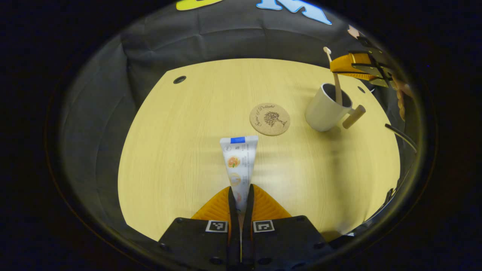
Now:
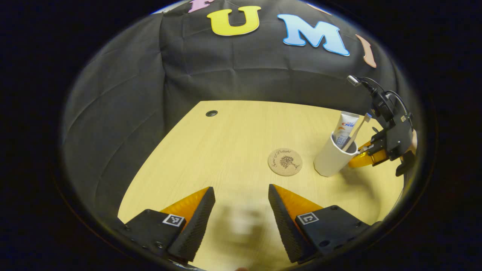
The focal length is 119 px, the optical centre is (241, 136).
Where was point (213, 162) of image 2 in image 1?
[189, 129]
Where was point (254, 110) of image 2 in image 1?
[227, 69]
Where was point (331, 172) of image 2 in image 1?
[326, 126]
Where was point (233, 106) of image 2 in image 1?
[203, 69]
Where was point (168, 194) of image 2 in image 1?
[151, 179]
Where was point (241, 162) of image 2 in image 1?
[220, 124]
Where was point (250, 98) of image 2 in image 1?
[221, 59]
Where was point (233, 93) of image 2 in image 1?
[202, 56]
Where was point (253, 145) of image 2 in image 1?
[230, 104]
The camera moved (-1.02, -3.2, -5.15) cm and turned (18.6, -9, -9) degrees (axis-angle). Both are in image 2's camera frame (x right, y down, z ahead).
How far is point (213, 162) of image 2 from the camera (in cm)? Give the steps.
In image 1: (189, 129)
Lens distortion: small
Without the rotation = (189, 129) rotated by (-18.6, 9, 9) degrees = (208, 161)
Disparity in x = 208 - 213 = -5 px, too small to triangulate
Estimated depth: about 40.0 cm
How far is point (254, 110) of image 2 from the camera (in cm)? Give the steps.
In image 1: (227, 69)
Lens distortion: too large to triangulate
Estimated depth: about 65.2 cm
